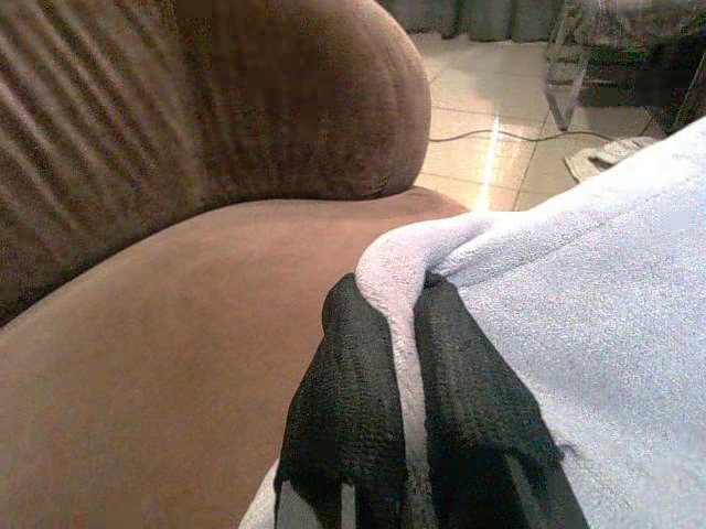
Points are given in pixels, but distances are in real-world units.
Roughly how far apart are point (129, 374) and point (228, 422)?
0.117m

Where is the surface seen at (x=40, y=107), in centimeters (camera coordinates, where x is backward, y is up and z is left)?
(-50.2, 17.8, 35.2)

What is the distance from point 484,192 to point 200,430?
1.240 metres

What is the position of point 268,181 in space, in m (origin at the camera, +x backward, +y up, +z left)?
(-0.675, 0.128, 0.133)

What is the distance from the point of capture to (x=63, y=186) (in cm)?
52.8

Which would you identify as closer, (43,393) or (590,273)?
(590,273)

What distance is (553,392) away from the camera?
88mm

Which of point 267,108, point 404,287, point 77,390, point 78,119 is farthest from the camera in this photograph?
point 267,108

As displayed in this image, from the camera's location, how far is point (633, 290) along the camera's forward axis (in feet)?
0.323

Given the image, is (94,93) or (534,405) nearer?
(534,405)

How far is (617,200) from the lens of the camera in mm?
110

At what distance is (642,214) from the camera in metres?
0.107

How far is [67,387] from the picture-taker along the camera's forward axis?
16.12 inches

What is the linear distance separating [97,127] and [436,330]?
0.599 meters

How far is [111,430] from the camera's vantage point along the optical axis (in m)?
0.366

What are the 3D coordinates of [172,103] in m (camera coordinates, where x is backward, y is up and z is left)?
(-0.588, 0.214, 0.241)

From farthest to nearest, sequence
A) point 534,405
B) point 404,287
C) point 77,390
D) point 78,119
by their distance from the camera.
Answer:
point 78,119, point 77,390, point 404,287, point 534,405

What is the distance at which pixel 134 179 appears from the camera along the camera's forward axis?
586 mm

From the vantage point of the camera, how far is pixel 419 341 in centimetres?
7.5

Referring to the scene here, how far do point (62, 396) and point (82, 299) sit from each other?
0.154 meters

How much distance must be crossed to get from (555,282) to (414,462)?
0.055m

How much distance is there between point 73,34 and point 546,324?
2.047 ft
